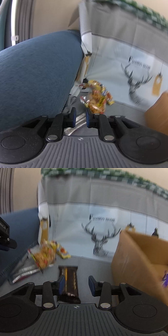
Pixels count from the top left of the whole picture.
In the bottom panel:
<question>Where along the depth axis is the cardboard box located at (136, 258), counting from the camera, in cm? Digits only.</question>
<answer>15.3</answer>
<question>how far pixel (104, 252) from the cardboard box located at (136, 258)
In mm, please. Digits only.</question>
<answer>259</answer>
